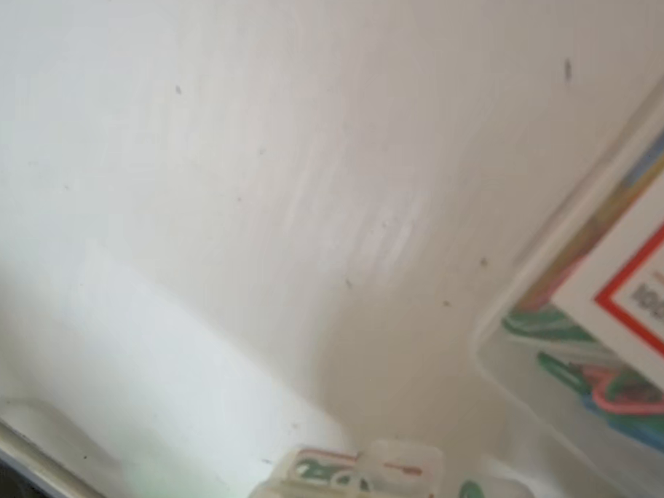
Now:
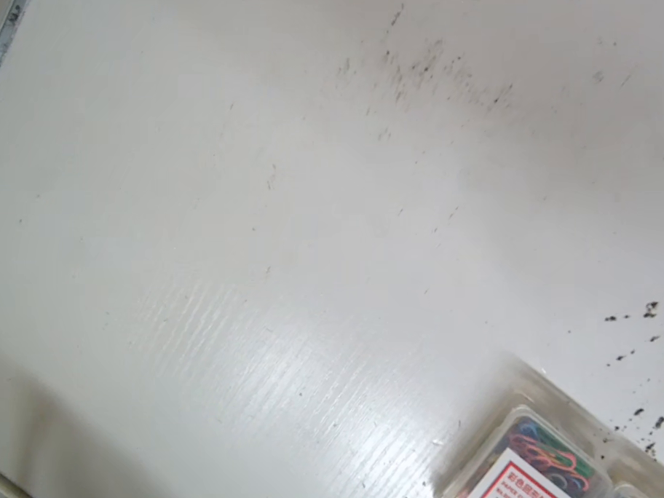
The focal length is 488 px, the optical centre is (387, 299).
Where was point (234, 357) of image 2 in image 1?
[44, 37]
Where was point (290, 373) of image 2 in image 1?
[148, 40]
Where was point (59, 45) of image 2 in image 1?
out of view
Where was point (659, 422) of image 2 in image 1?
out of view
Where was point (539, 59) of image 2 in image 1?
out of view
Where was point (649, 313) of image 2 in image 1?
out of view
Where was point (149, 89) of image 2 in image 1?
out of view
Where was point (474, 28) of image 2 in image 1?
out of view
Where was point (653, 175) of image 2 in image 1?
out of view
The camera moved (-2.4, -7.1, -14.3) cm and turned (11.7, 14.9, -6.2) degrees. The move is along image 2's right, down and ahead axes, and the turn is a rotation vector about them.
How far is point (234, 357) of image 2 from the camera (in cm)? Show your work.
Same point in image 1: (44, 37)
Lens distortion: small, but non-square pixels can throw off triangulation
Estimated depth ≈ 24.0 cm
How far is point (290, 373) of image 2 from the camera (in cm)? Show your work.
Same point in image 1: (148, 40)
Lens distortion: small, but non-square pixels can throw off triangulation
Estimated depth ≈ 23.8 cm
